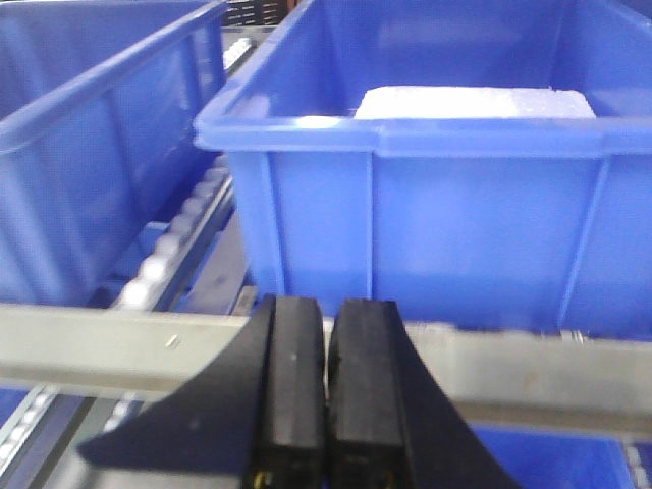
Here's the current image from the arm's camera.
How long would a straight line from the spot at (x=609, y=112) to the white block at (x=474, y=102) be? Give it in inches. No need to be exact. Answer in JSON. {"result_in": 5}
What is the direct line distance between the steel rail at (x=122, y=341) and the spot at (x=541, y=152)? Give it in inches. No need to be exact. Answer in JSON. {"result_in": 14}
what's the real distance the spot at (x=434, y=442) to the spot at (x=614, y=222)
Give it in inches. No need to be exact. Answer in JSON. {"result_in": 12}
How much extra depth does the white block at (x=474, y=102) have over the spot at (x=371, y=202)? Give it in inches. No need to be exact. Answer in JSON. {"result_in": 9}
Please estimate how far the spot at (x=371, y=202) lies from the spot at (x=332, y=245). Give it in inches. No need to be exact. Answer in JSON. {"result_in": 2}
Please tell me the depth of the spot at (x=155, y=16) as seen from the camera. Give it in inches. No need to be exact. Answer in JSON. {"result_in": 26}
